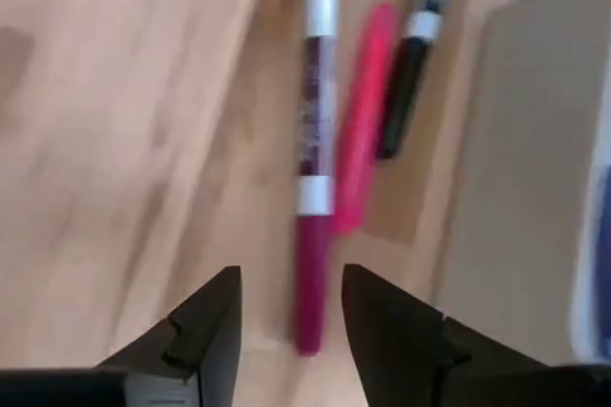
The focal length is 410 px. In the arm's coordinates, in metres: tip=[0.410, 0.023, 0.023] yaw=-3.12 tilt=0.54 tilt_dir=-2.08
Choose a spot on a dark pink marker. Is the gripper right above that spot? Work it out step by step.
Dark pink marker: at (311, 230)
Going straight down, the gripper lands at: (263, 275)
Error right in the picture ≈ 0.013 m
Error up in the picture ≈ 0.015 m
Picture right, in the arm's axes = (cos(yaw), sin(yaw)) = (cos(-3.12), sin(-3.12)) = (-1.000, -0.022)
Picture up, in the arm's axes = (-sin(yaw), cos(yaw)) = (0.022, -1.000)
Move = error right × picture right + error up × picture up = 0.013 × (-1.000, -0.022) + 0.015 × (0.022, -1.000) = (-0.013, -0.015) m
Goal = tip + move = (0.410, 0.023) + (-0.013, -0.015) = (0.397, 0.008) m
Distance to move = √((-0.013)² + (-0.015)²) = 0.01985 m
Lined up (within 0.02 m)? 0.01985 < 0.02, so yes
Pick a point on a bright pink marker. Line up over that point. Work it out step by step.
Bright pink marker: at (362, 123)
Going straight down, the gripper lands at: (263, 275)
Error right in the picture ≈ 0.034 m
Error up in the picture ≈ 0.053 m
Picture right, in the arm's axes = (cos(yaw), sin(yaw)) = (cos(-3.12), sin(-3.12)) = (-1.000, -0.022)
Picture up, in the arm's axes = (-sin(yaw), cos(yaw)) = (0.022, -1.000)
Move = error right × picture right + error up × picture up = 0.034 × (-1.000, -0.022) + 0.053 × (0.022, -1.000) = (-0.033, -0.054) m
Goal = tip + move = (0.410, 0.023) + (-0.033, -0.054) = (0.377, -0.031) m
Distance to move = √((-0.033)² + (-0.054)²) = 0.063 m
Lined up before the move (within 0.02 m)? 0.063 ≥ 0.02, so no
